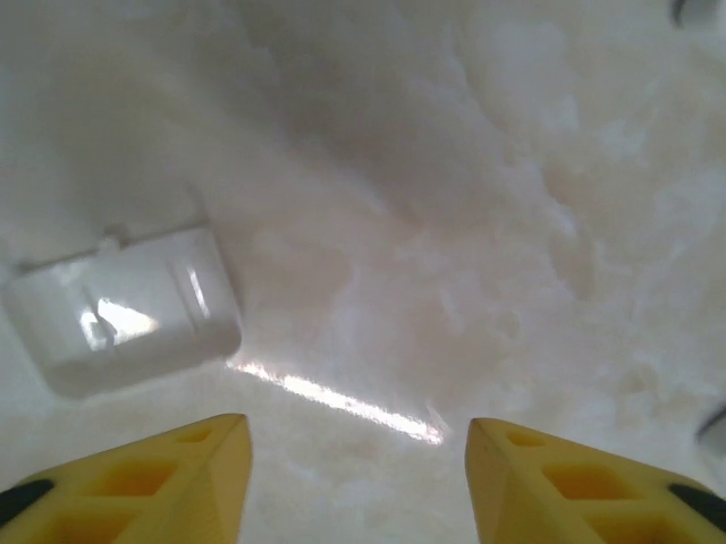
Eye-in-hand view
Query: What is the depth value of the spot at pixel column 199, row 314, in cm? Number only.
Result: 13.0
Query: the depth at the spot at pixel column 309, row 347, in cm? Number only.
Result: 14.1
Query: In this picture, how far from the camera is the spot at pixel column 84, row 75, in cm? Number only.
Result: 10.4
